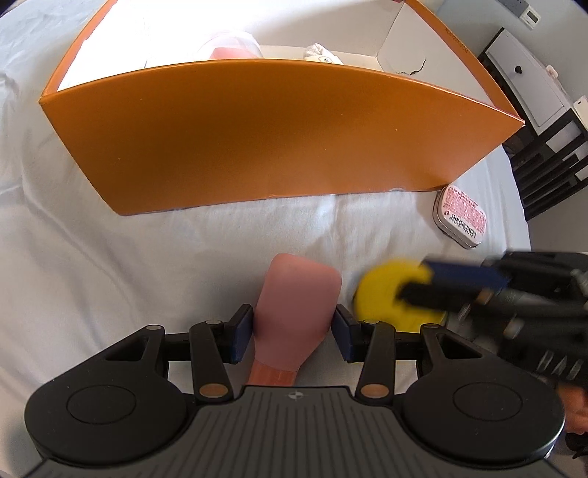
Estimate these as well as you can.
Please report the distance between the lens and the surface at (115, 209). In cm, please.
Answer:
15.9
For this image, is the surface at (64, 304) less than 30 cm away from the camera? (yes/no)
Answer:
yes
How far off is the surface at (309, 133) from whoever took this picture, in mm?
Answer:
135
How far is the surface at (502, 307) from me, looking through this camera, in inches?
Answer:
3.7
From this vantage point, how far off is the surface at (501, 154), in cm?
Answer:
32.6
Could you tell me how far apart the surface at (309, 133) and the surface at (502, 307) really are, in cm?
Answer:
12.8
